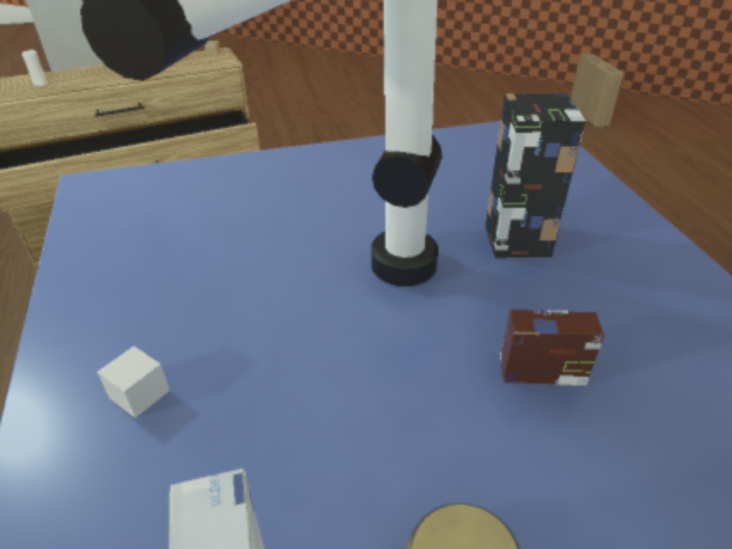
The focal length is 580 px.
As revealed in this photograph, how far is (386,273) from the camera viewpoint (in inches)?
27.07

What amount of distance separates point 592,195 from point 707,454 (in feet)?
1.44

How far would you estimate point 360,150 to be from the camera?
0.96 metres

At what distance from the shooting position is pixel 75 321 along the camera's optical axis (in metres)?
0.66

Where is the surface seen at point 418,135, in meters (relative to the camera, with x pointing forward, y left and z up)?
(0.586, -0.055, 0.141)

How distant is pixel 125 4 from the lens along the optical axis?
0.39 m

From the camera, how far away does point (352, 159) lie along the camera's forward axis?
36.78 inches

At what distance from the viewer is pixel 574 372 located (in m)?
0.57

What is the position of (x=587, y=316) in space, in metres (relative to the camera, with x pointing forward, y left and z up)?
(0.549, -0.214, -0.040)

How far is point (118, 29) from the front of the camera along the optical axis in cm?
39.8

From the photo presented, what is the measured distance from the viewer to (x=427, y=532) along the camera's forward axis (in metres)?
0.43
